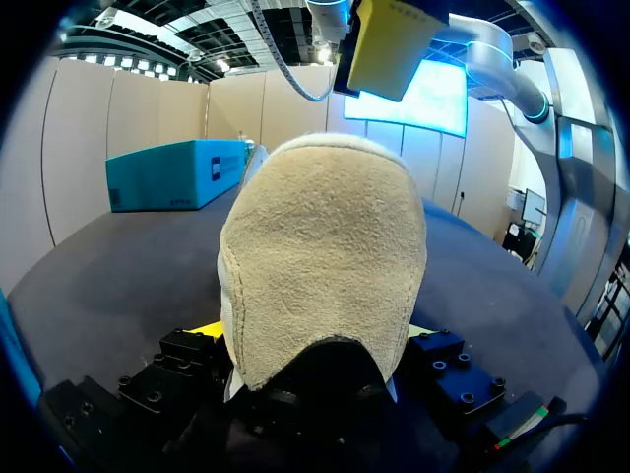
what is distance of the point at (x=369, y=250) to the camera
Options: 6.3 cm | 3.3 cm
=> 6.3 cm
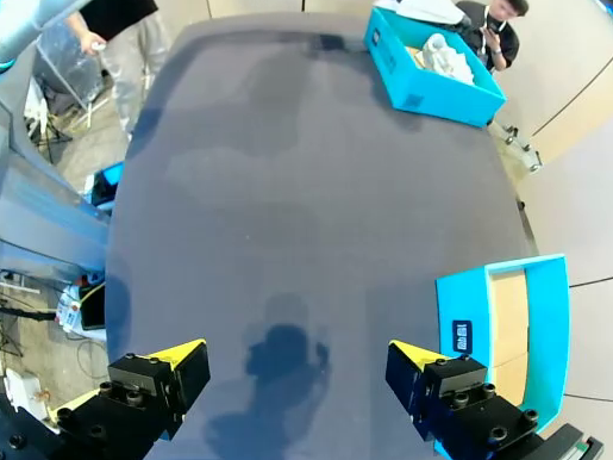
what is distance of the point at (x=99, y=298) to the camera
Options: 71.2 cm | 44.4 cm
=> 71.2 cm
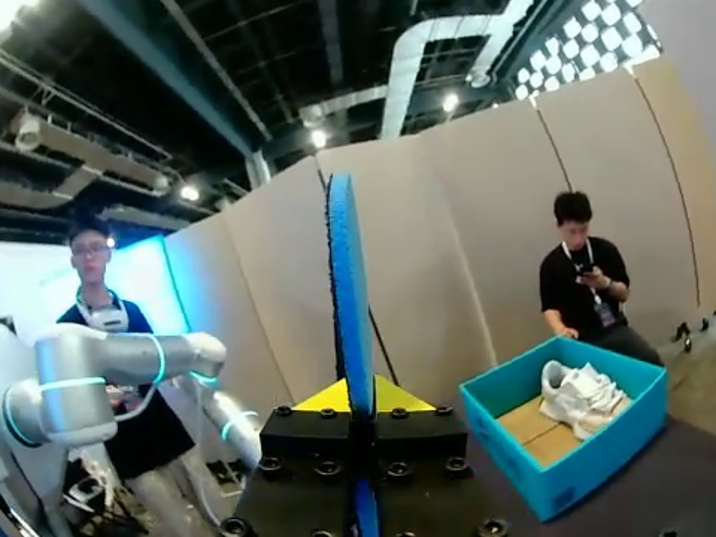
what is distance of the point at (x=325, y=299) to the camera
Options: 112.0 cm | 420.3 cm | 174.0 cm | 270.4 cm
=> 174.0 cm
